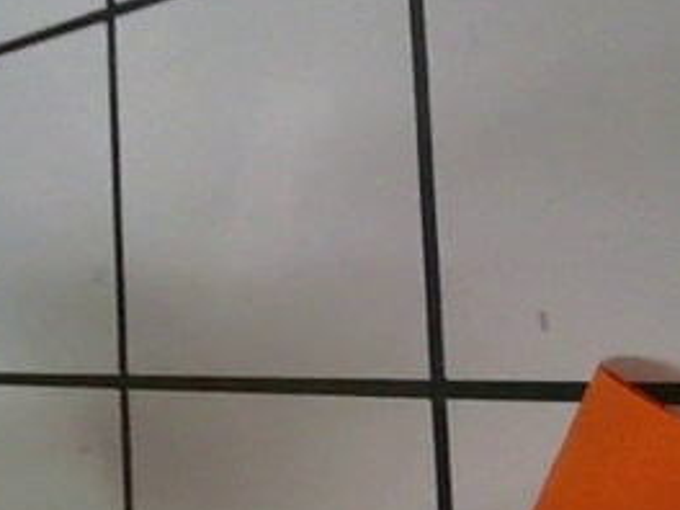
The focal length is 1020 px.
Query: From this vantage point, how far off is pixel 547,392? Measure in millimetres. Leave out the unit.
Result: 194
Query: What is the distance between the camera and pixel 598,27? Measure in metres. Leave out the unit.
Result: 0.187
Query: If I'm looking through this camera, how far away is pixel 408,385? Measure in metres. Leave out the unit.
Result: 0.214
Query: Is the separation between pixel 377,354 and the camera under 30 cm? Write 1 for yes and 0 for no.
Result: 1
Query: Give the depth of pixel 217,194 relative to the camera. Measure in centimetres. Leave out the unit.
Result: 24.9
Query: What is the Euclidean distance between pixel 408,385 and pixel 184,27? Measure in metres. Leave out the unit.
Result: 0.109
